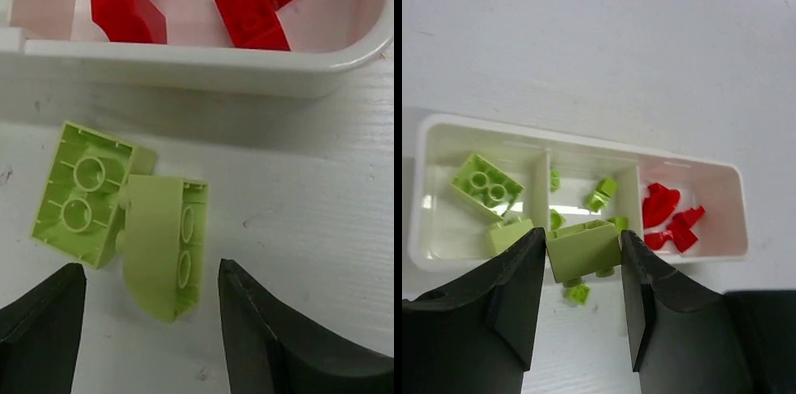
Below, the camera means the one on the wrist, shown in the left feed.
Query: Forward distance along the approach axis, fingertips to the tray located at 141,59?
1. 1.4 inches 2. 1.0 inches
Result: 2
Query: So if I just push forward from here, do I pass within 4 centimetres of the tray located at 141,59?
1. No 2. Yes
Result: 1
